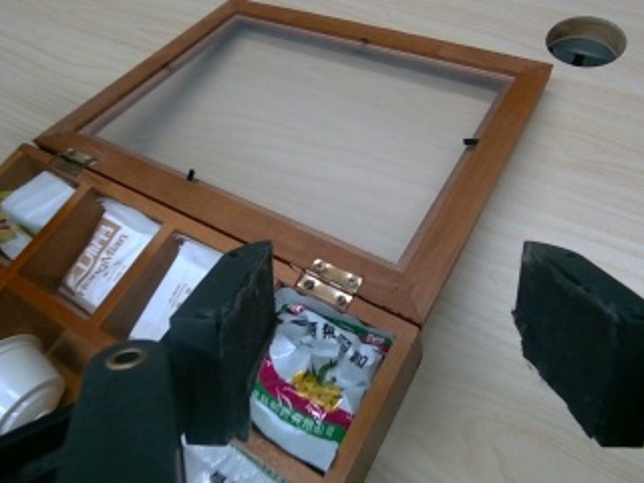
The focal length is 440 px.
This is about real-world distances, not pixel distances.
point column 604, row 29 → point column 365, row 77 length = 16.7 cm.
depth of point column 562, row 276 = 7.7 cm.
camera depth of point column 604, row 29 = 28.2 cm.
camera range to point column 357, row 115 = 29.3 cm.
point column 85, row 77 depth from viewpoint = 37.9 cm.
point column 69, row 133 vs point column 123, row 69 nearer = Point column 69, row 133.
